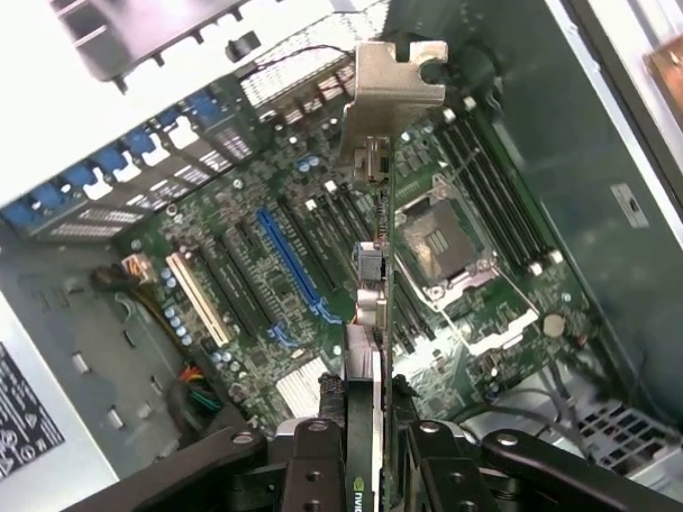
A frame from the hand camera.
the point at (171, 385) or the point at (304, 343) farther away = point at (304, 343)
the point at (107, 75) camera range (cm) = 38.3
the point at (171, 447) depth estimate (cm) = 29.0
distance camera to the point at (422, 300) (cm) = 37.8
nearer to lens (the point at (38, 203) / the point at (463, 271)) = point at (38, 203)
